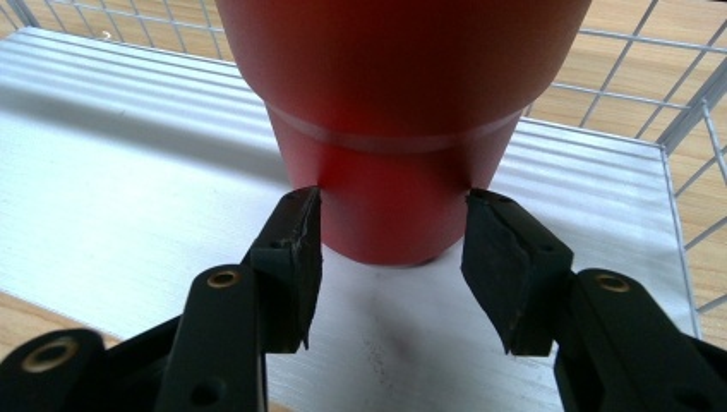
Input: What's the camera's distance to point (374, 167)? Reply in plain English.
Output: 8.7 centimeters from the camera.
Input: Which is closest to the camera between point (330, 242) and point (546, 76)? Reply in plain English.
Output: point (546, 76)
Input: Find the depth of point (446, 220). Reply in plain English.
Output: That's 10.1 centimeters.
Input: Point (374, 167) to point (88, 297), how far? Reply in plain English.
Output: approx 12.0 centimeters
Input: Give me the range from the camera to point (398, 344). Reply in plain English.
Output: Around 12.0 centimeters.
